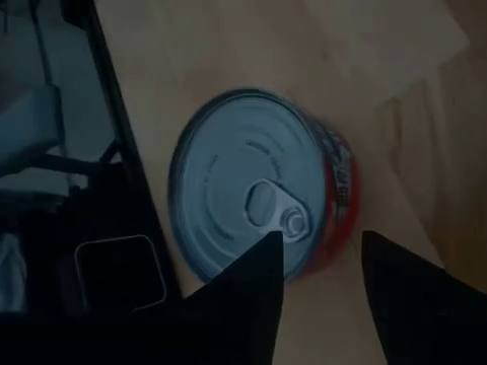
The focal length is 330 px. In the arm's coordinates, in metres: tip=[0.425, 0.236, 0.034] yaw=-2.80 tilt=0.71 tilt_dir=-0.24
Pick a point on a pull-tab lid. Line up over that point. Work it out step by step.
Pull-tab lid: pixel (247, 172)
Where the gripper would land: (328, 239)
Offset right in the image ≈ -0.033 m
Offset up in the image ≈ 0.023 m
Image right, in the arm's axes = (cos(yaw), sin(yaw)) = (cos(-2.80), sin(-2.80)) = (-0.942, -0.335)
Image up, in the arm's axes = (-sin(yaw), cos(yaw)) = (0.335, -0.942)
Move = offset right × image right + offset up × image up = -0.033 × (-0.942, -0.335) + 0.023 × (0.335, -0.942) = (0.039, -0.011) m
Goal = tip + move = (0.425, 0.236) + (0.039, -0.011) = (0.464, 0.225) m
Length of the move = √(0.039² + (-0.011)²) = 0.041 m
Lined up before the move (within 0.02 m)? 0.041 ≥ 0.02, so no
